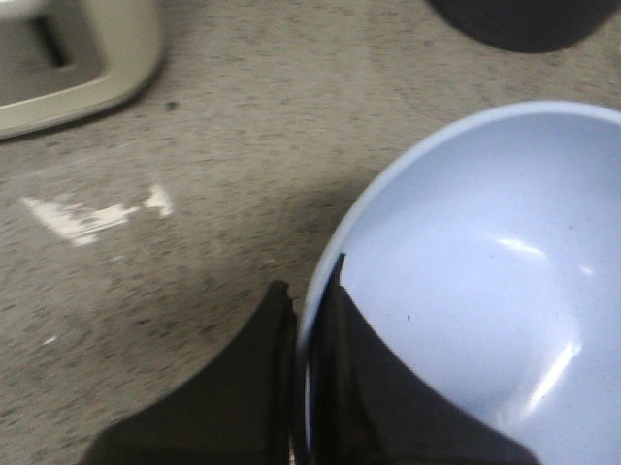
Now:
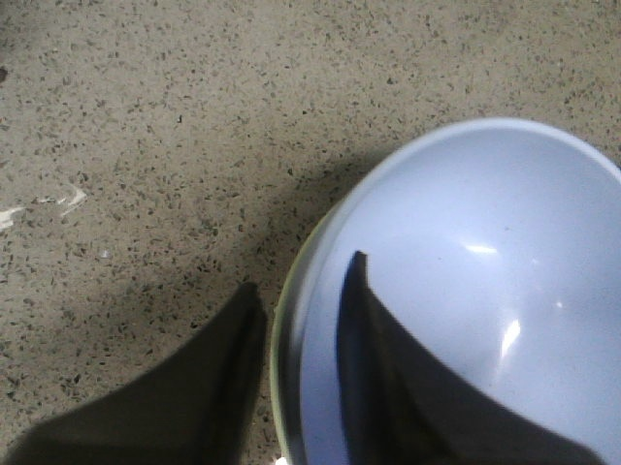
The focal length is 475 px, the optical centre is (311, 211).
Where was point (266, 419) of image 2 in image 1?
hidden
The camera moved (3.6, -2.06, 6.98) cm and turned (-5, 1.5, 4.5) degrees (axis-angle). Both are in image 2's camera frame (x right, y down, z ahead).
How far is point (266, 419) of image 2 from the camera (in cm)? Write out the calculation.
Match in image 1: hidden, so can't triangulate
Estimated depth ≈ 18.1 cm
